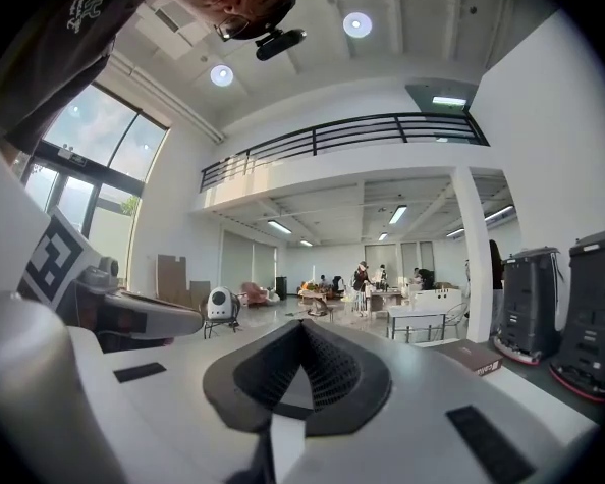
| the spot at pixel (314, 313) compared to the spot at pixel (402, 263), nearer | the spot at pixel (314, 313) |
| measured depth of the spot at pixel (226, 197) | 278 centimetres |
| camera-to-spot at pixel (233, 234) distance | 467 centimetres |
